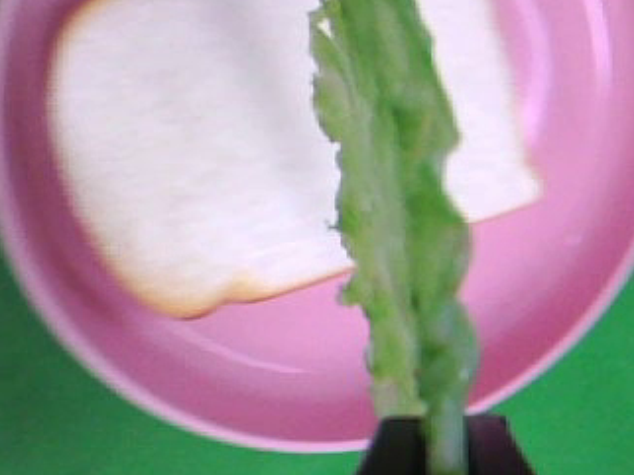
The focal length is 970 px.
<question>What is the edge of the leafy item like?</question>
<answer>Its edge is uneven and ruffled.</answer>
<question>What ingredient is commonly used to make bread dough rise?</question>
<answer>Yeast</answer>
<question>How far away does the bread slice located at (201, 136) sit from the point where this was shot? (in inches)</question>
<answer>around 10.9 in</answer>
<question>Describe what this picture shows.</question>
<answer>A dark gripper holds a green lettuce leaf over a slice of white bread on a pink plate, which sits on a green surface.</answer>
